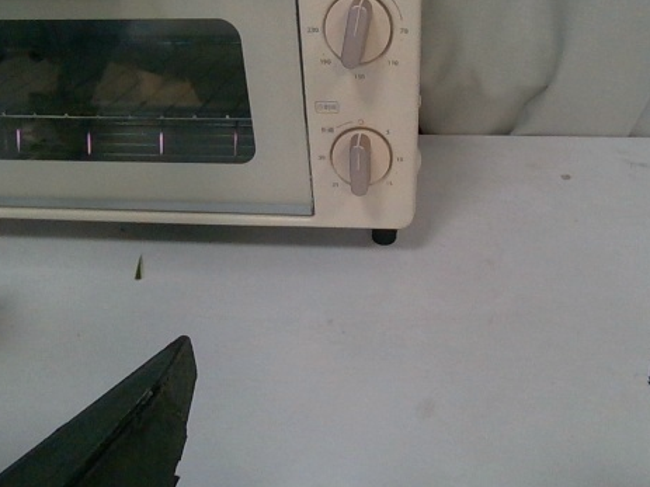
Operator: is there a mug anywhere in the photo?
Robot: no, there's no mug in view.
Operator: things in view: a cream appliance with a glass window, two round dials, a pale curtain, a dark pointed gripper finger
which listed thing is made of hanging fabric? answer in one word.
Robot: curtain
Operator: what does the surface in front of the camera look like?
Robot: it's a plain, pale whitish surface with a few small marks and specks on it.
Operator: The spot at pixel (61,284) is less than 30 inches from camera, true?
Robot: Yes.
